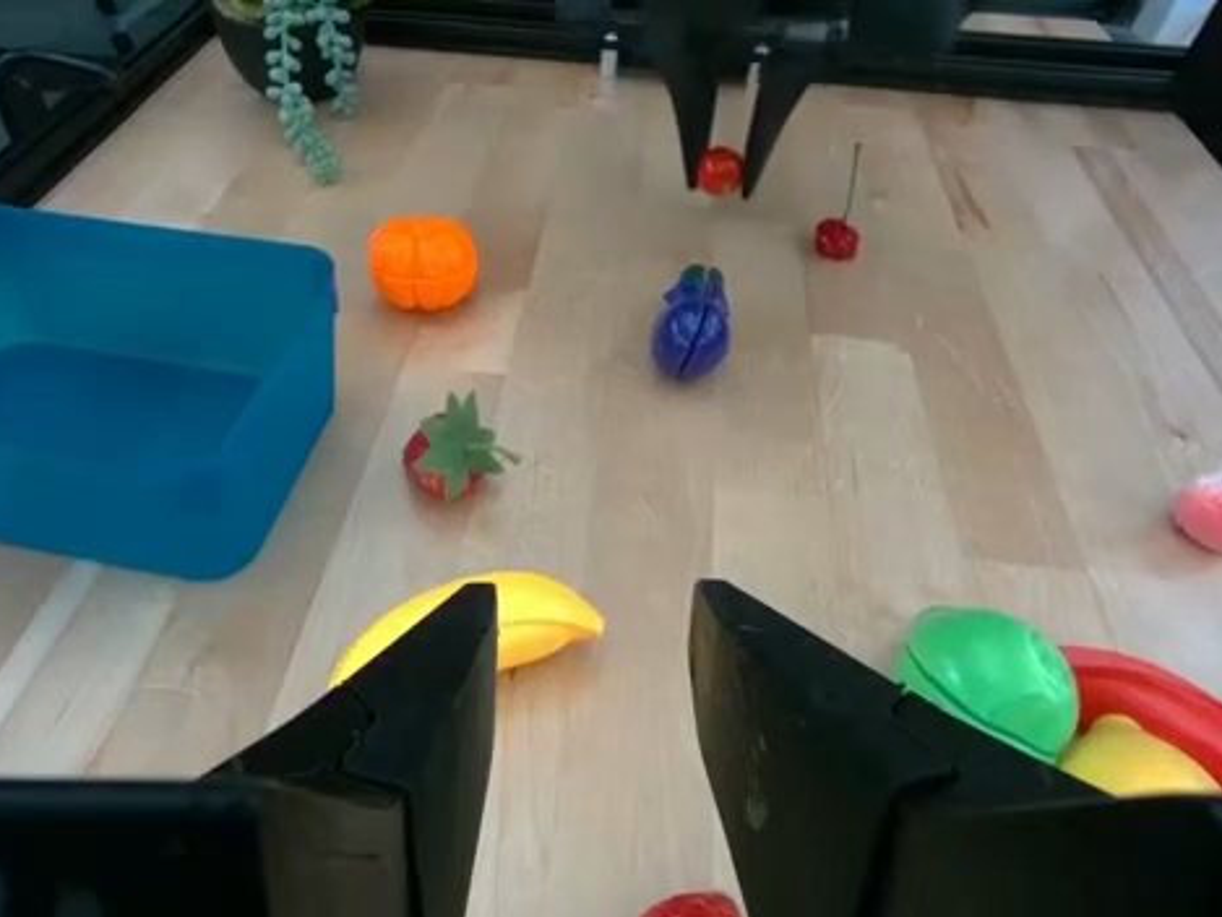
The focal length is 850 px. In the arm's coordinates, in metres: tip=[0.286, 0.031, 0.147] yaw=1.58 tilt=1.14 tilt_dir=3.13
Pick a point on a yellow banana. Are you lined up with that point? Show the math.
Yellow banana: pixel (535, 613)
Where the gripper would land, going straight down: below the image
Gap right in the image ≈ -0.002 m
Gap up in the image ≈ 0.092 m
Image right, in the arm's axes = (cos(yaw), sin(yaw)) = (cos(1.58), sin(1.58)) = (-0.009, 1.000)
Image up, in the arm's axes = (-sin(yaw), cos(yaw)) = (-1.000, -0.009)
Move = gap right × image right + gap up × image up = -0.002 × (-0.009, 1.000) + 0.092 × (-1.000, -0.009) = (-0.092, -0.003) m
Goal = tip + move = (0.286, 0.031) + (-0.092, -0.003) = (0.194, 0.028) m
Length of the move = √((-0.092)² + (-0.003)²) = 0.092 m
Lined up (within 0.02 m)? 0.092 ≥ 0.02, so no
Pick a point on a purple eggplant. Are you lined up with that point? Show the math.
Purple eggplant: pixel (691, 324)
Where the gripper would land, going straight down: below the image
Gap right in the image ≈ 0.066 m
Gap up in the image ≈ 0.239 m
Image right, in the arm's axes = (cos(yaw), sin(yaw)) = (cos(1.58), sin(1.58)) = (-0.009, 1.000)
Image up, in the arm's axes = (-sin(yaw), cos(yaw)) = (-1.000, -0.009)
Move = gap right × image right + gap up × image up = 0.066 × (-0.009, 1.000) + 0.239 × (-1.000, -0.009) = (-0.240, 0.064) m
Goal = tip + move = (0.286, 0.031) + (-0.240, 0.064) = (0.046, 0.095) m
Length of the move = √((-0.240)² + 0.064²) = 0.248 m
Lined up (within 0.02 m)? 0.248 ≥ 0.02, so no
